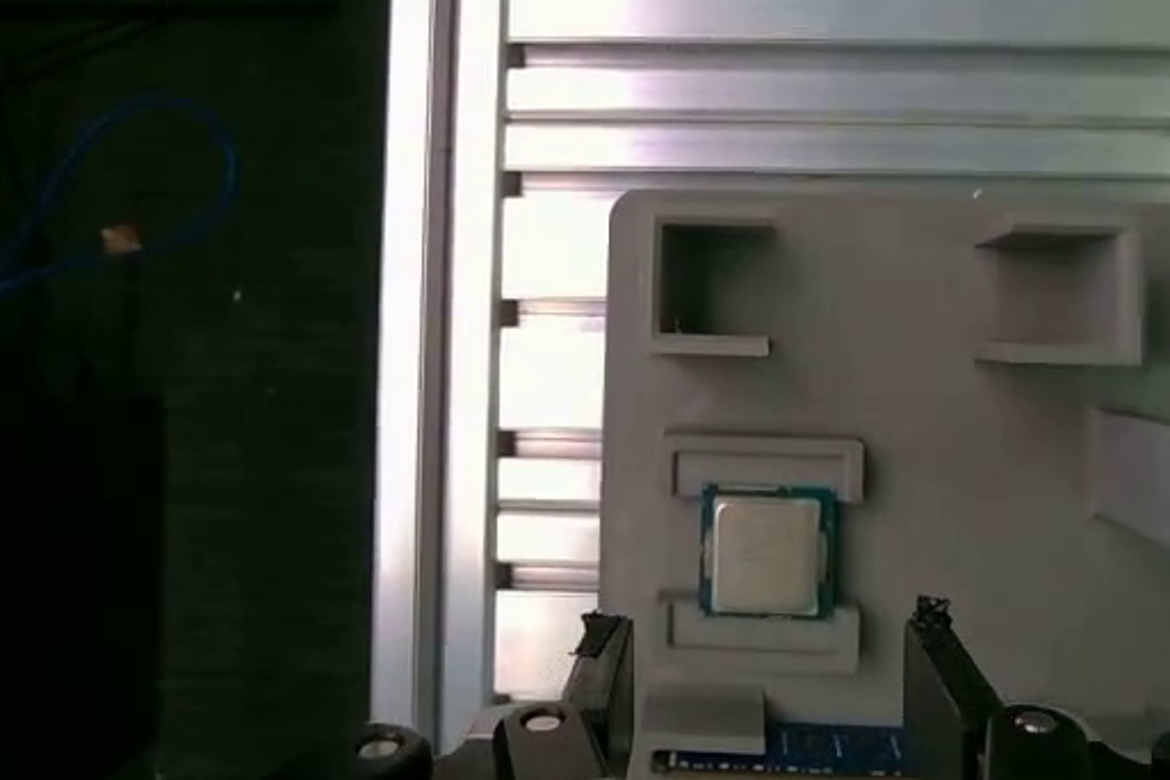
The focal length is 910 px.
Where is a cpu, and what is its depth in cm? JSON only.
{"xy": [769, 555], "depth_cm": 25.1}
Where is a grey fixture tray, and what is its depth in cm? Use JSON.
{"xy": [1016, 484], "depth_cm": 26.4}
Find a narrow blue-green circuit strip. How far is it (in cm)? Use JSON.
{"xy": [765, 751], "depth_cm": 24.5}
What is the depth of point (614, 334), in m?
0.270
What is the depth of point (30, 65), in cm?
109.6
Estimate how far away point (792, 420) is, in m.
0.266
